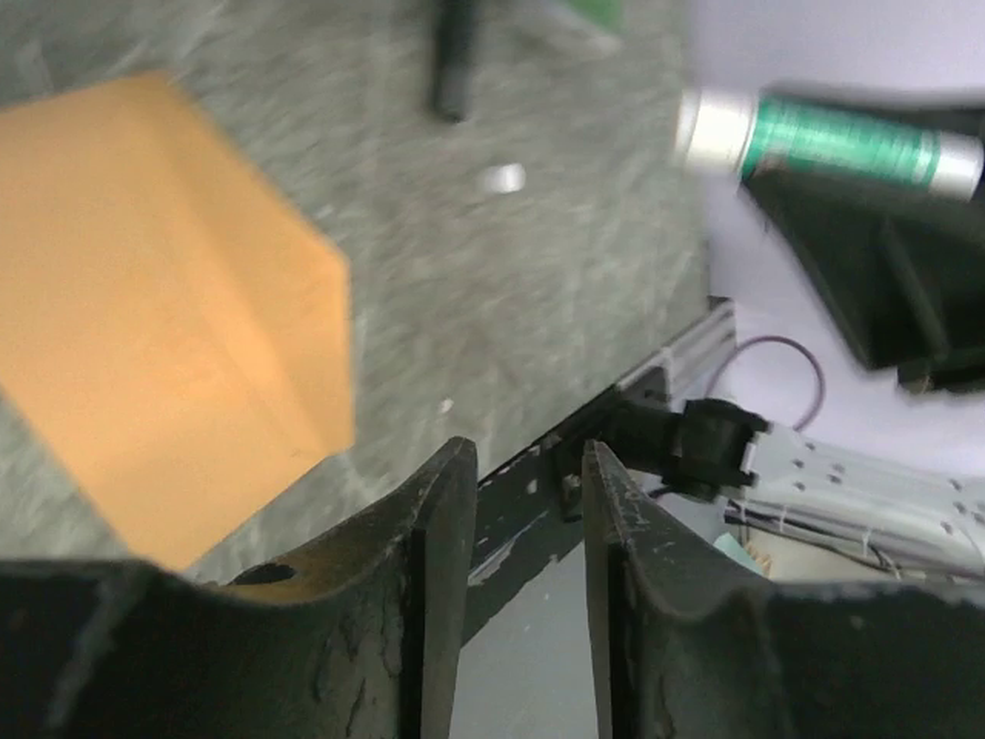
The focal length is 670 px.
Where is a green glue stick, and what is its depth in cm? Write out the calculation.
Position in the image: (747, 134)
Endpoints: (677, 127), (983, 161)
Span in the image = sqrt((983 - 677)^2 + (161 - 127)^2) = 308 px
Real span ≈ 8.0 cm
Distance from the camera = focal length * real span / span in the image = 670 * 8.0 / 308 = 17.4 cm
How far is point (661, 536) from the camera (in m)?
0.091
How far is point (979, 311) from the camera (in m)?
0.178
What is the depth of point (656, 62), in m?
0.652
